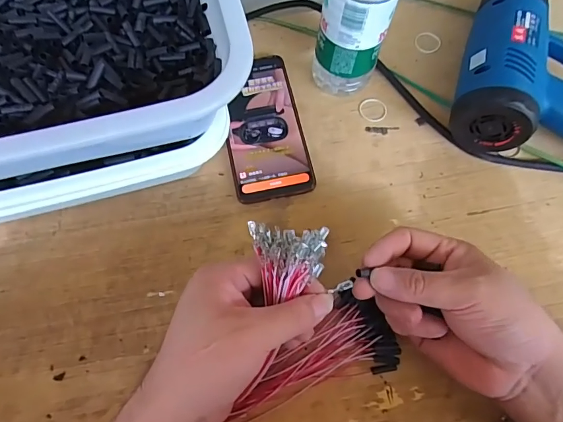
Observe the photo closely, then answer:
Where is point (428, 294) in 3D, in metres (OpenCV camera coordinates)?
(0.099, 0.056, 0.279)

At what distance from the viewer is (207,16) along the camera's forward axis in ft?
1.035

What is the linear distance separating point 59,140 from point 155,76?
3.62 inches

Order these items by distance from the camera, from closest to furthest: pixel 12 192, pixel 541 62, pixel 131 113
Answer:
pixel 131 113
pixel 12 192
pixel 541 62

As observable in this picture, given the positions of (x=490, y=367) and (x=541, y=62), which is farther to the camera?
(x=541, y=62)

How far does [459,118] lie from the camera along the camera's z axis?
384 millimetres

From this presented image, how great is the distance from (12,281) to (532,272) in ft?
1.546

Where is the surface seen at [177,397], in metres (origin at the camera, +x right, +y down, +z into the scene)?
(-0.060, 0.108, 0.233)

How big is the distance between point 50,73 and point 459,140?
0.354 metres

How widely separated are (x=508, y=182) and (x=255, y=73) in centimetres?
27.8

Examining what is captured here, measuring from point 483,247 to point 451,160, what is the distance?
92mm

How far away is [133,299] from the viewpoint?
1.174ft

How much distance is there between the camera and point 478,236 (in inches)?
15.22

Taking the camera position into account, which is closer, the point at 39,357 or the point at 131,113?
the point at 131,113

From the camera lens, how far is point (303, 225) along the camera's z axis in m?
0.389

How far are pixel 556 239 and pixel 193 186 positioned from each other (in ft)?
1.124

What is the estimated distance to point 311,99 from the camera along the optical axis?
0.438 meters

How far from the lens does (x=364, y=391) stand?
33.6 cm

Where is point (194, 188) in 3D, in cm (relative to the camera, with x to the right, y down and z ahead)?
(-8.6, -2.2, 40.0)

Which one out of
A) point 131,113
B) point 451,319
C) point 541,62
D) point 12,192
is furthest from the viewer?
point 541,62

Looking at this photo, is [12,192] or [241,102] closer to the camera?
[12,192]

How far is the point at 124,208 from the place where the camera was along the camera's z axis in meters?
0.392

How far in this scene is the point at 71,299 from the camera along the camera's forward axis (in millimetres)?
356
